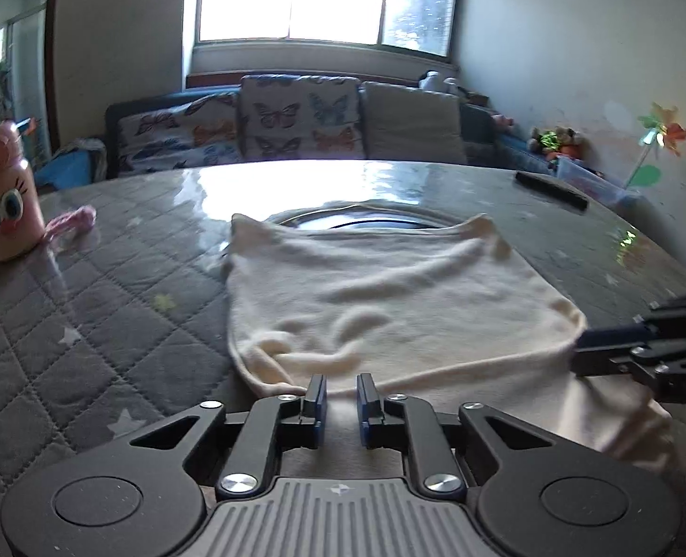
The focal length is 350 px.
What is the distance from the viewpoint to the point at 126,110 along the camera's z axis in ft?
4.524

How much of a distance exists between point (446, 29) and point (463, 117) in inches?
49.86

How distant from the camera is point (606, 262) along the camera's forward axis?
37.1cm

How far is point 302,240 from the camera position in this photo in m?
0.315

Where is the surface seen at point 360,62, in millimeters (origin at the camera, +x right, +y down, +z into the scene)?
(135, -1650, 2281)

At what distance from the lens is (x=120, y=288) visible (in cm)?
24.0

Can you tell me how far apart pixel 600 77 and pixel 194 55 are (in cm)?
254.5

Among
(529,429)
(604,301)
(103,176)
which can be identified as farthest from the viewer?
(103,176)

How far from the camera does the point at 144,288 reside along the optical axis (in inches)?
9.58

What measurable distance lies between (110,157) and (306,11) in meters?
1.808

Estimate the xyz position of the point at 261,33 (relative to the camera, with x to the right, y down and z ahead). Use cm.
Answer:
(-60.1, -183.4, 207.1)

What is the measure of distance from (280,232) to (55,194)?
16.92 inches

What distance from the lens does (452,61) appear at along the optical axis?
2496 millimetres

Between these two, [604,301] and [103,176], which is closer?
[604,301]

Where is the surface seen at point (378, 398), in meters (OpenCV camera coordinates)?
(0.012, 0.040, 0.111)

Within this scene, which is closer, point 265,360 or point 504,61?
point 265,360

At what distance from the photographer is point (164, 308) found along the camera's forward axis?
22.7 centimetres

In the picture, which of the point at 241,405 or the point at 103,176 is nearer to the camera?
the point at 241,405

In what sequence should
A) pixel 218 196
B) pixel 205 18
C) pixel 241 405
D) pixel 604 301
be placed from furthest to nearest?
1. pixel 205 18
2. pixel 218 196
3. pixel 604 301
4. pixel 241 405

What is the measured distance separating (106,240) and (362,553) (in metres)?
0.368

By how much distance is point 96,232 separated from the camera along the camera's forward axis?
314 mm

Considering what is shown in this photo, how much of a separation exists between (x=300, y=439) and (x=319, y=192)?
376 mm

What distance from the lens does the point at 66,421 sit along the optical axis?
0.138 metres
